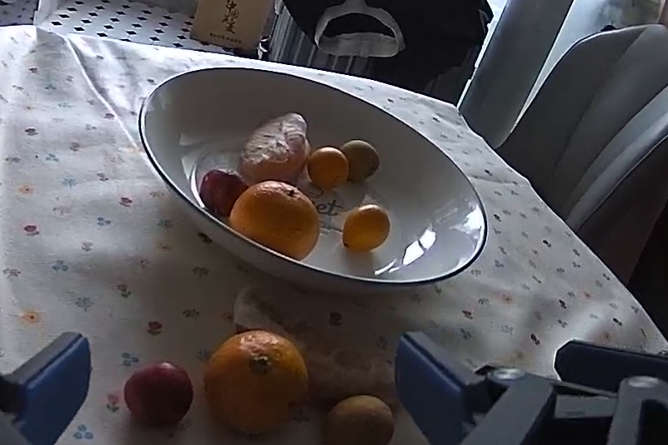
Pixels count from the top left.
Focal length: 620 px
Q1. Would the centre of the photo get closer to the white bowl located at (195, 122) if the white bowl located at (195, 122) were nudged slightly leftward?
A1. no

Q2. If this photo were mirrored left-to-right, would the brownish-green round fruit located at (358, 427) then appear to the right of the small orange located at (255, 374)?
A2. no

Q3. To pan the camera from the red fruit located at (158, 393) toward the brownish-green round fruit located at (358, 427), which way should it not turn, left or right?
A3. left

